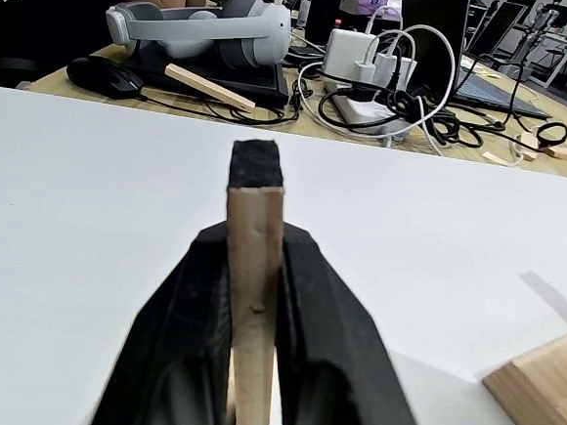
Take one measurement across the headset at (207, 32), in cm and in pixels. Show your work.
True size ≈ 28.6 cm
Edge pixels: (121, 44), (289, 21)
Size in the image = √((289 − 121)² + (44 − 21)²) = 170 px
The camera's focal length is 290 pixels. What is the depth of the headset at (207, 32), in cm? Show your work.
Distance from the camera = focal length × true size ÷ size in the image = 290 × 28.6 ÷ 170 = 48.8 cm
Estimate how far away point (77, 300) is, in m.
0.181
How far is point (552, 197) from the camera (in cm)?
38.1
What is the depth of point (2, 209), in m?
0.229
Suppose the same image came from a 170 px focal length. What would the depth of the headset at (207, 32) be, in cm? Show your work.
Distance from the camera = focal length × true size ÷ size in the image = 170 × 28.6 ÷ 170 = 28.6 cm
